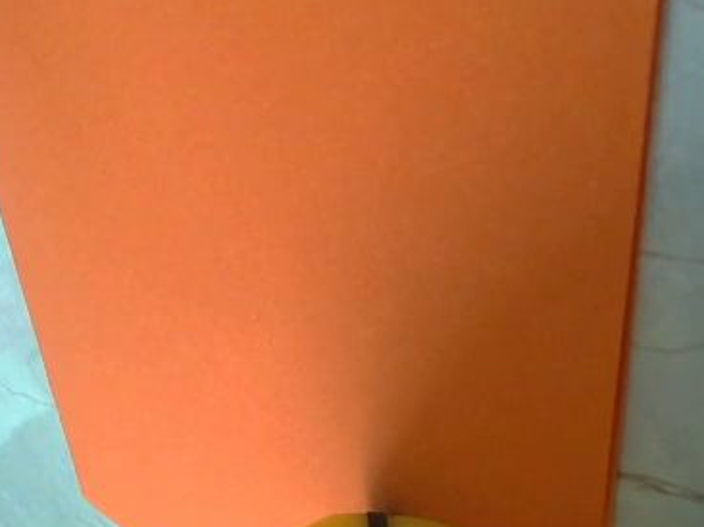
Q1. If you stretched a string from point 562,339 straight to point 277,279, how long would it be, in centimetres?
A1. 3 cm

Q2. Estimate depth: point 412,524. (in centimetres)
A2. 8 cm

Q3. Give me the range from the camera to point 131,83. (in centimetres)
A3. 9 cm

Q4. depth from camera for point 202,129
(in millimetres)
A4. 81 mm

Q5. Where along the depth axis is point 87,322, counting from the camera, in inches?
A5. 5 in

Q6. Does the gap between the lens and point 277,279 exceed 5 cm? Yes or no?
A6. yes

